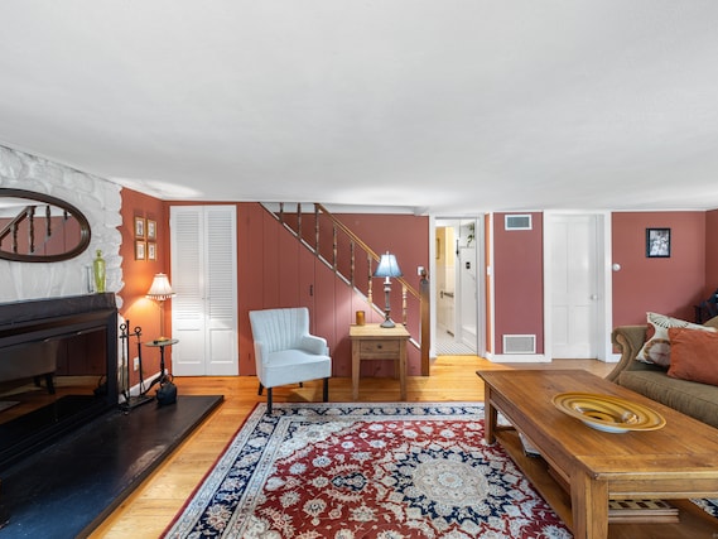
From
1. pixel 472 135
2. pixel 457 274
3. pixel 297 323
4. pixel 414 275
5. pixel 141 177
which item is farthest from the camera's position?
pixel 457 274

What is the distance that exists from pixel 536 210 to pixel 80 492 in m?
5.37

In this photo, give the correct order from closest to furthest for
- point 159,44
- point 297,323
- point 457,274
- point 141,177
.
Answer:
point 159,44
point 141,177
point 297,323
point 457,274

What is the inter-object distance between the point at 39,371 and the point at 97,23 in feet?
7.94

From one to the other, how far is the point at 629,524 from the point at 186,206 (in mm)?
4616

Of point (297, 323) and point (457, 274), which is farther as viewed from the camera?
point (457, 274)

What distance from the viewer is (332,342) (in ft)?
13.5

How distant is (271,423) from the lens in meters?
2.83

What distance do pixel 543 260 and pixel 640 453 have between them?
3.58 m

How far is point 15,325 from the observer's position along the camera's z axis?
2093 millimetres

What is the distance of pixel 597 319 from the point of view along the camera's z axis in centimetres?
472

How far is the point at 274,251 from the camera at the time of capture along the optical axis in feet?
13.2

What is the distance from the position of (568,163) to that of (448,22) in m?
1.95

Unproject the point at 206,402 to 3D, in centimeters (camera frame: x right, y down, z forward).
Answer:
(-149, 129, 311)

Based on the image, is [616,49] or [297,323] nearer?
[616,49]

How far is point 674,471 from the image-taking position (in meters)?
1.35

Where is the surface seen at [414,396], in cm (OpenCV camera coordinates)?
(58, 134, 340)

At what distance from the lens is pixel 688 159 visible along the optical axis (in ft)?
7.93

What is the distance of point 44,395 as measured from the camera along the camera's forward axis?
7.50 feet

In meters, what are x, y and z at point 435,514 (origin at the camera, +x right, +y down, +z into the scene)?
(0.43, 1.36, 1.80)

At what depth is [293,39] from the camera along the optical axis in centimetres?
113

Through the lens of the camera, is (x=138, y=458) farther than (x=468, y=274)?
No

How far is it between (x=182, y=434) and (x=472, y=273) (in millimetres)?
4328
